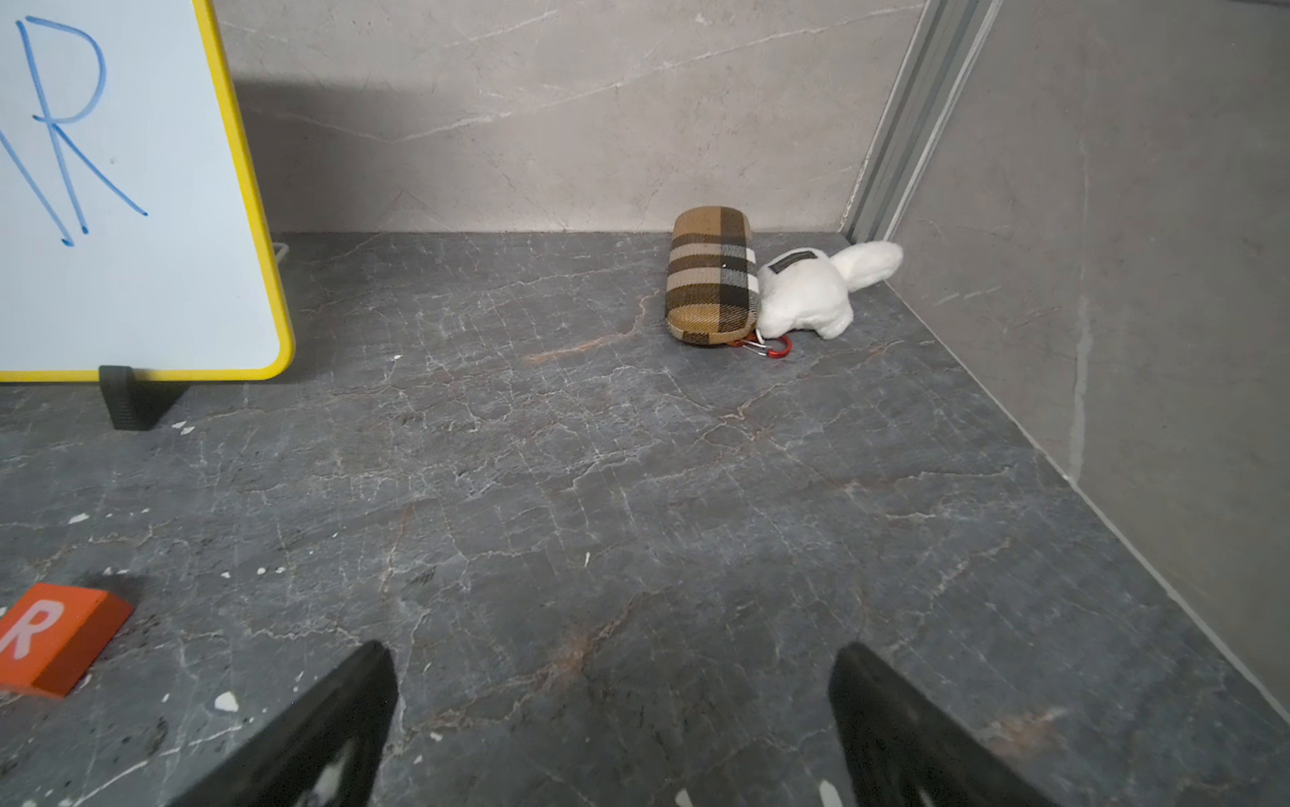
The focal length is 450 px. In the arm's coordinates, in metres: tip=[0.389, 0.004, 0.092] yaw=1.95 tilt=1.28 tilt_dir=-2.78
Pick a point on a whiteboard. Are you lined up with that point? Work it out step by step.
Whiteboard: pixel (141, 281)
Spot straight below the gripper: (610, 759)
Offset right in the picture: about -0.233 m
Offset up in the picture: about 0.160 m
Picture right, in the arm's axes = (cos(yaw), sin(yaw)) = (cos(1.95), sin(1.95)) = (-0.370, 0.929)
Picture up, in the arm's axes = (-sin(yaw), cos(yaw)) = (-0.929, -0.370)
Move = offset right * picture right + offset up * picture up = -0.233 * (-0.370, 0.929) + 0.160 * (-0.929, -0.370) = (-0.062, -0.276) m
New position = tip + move = (0.389, 0.004) + (-0.062, -0.276) = (0.327, -0.272) m
Distance to move = sqrt((-0.062)^2 + (-0.276)^2) = 0.283 m
Lined up (within 0.02 m)? 0.283 >= 0.02, so no
